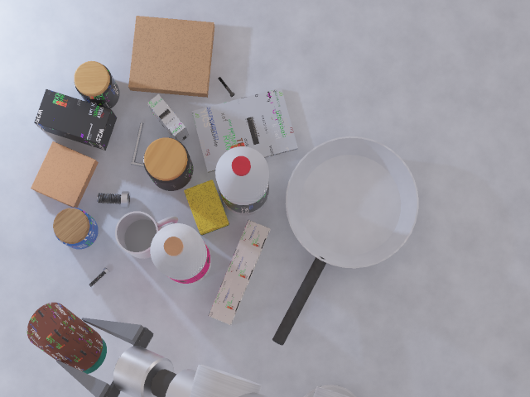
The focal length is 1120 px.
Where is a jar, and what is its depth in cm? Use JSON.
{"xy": [75, 228], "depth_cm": 194.7}
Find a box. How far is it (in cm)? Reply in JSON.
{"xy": [65, 174], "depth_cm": 202.6}
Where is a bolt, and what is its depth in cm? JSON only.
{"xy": [115, 198], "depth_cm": 203.1}
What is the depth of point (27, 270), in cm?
203.7
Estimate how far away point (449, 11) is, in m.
2.098
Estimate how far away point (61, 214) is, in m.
1.950
